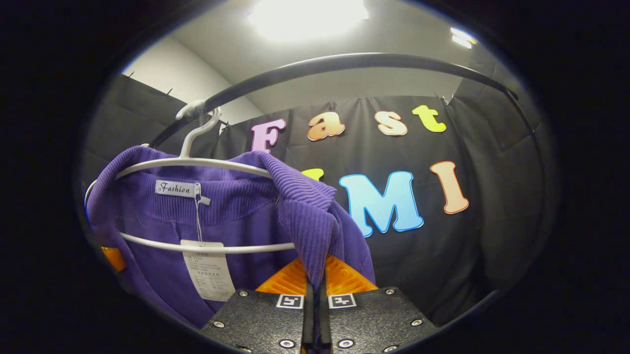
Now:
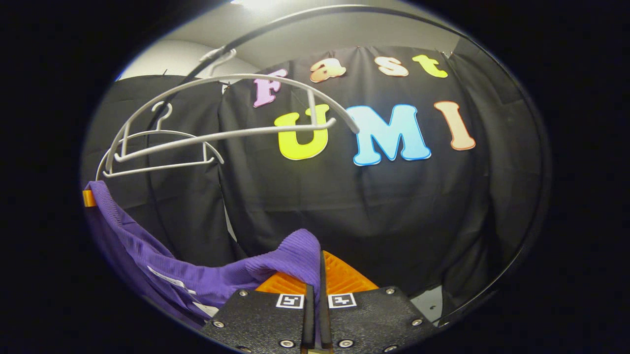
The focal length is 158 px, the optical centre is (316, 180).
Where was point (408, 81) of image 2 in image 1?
[406, 140]
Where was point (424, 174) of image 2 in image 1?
[415, 243]
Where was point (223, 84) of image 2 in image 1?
[222, 123]
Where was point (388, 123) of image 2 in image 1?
[382, 194]
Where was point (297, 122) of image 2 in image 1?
hidden
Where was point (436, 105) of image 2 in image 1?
[432, 168]
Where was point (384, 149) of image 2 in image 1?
[376, 222]
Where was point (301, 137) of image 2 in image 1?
hidden
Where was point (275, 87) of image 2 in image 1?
[272, 140]
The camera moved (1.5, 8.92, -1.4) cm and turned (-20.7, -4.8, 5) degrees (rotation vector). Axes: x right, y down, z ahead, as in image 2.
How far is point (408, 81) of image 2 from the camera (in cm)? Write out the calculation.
Same point in image 1: (406, 140)
Lens distortion: too large to triangulate
Estimated depth ≈ 54.2 cm
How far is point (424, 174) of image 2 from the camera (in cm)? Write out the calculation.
Same point in image 1: (415, 243)
Lens distortion: too large to triangulate
Estimated depth ≈ 52.9 cm
